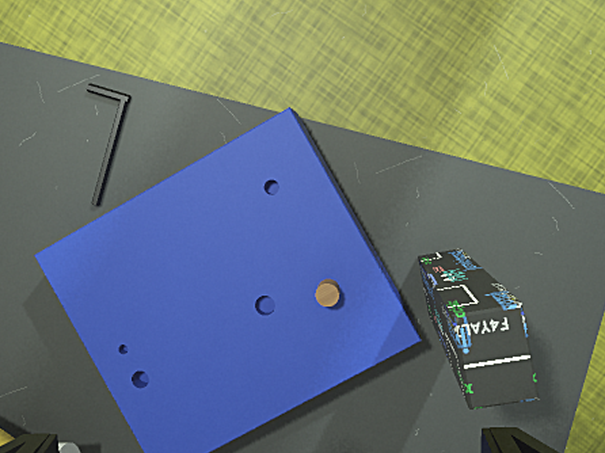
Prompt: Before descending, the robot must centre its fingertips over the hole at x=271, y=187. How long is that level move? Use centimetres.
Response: 4

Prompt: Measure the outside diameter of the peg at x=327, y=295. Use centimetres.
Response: 1

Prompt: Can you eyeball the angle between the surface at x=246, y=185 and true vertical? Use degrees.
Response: 90

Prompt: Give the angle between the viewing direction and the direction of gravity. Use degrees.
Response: 8

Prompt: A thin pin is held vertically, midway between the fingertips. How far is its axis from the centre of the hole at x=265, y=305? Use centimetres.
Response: 3

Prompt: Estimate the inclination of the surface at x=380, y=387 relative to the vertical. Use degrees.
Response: 90

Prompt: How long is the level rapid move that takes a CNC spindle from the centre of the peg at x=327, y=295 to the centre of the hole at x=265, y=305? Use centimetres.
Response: 3

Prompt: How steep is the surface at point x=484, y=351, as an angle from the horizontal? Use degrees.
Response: 0

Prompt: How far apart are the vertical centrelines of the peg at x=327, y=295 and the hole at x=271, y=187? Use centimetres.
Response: 5

